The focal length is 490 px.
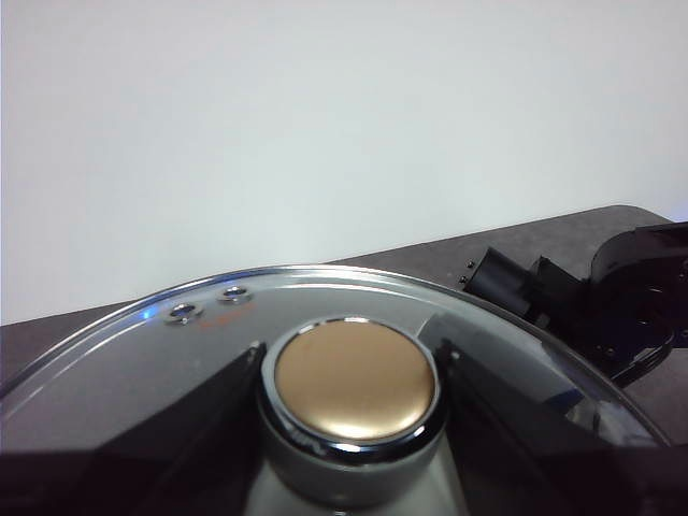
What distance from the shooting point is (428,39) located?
821 mm

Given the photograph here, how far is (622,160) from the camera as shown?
1093 millimetres

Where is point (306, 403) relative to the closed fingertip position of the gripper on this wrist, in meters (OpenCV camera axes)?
(-0.009, 0.003, -0.031)

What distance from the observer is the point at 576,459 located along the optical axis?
0.211ft

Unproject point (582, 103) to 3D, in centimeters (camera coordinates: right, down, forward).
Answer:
(46.2, -31.2, 98.7)

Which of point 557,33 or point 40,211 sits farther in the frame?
point 557,33

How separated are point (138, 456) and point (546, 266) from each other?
1.385ft

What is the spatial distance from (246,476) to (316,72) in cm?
75.8

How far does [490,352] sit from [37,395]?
0.527ft

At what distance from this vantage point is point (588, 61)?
0.949 m

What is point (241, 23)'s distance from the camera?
709mm

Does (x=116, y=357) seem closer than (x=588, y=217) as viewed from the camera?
Yes

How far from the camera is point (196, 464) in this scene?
8.2 cm

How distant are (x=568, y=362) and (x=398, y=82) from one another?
0.732 metres

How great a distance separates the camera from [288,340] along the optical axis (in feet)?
0.379

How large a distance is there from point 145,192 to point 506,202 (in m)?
0.708

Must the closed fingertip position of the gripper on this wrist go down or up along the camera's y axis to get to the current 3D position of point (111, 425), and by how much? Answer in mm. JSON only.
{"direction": "down", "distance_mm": 24}

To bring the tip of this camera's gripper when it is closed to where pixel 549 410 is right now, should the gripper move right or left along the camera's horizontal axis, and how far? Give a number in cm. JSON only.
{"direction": "right", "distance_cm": 3.7}

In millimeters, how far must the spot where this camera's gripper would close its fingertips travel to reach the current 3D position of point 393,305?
79

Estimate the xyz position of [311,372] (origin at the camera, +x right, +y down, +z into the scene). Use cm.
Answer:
(-0.9, 2.5, 10.8)

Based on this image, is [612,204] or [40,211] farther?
[612,204]

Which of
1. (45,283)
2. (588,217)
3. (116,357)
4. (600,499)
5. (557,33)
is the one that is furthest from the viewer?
(588,217)

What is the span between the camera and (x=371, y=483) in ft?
0.319

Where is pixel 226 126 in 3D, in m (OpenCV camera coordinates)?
(-0.198, -0.209, 0.769)

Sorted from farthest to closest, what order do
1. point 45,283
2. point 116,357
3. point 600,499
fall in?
point 45,283 > point 116,357 > point 600,499

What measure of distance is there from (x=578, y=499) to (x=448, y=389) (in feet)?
0.160

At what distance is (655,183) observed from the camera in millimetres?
1161
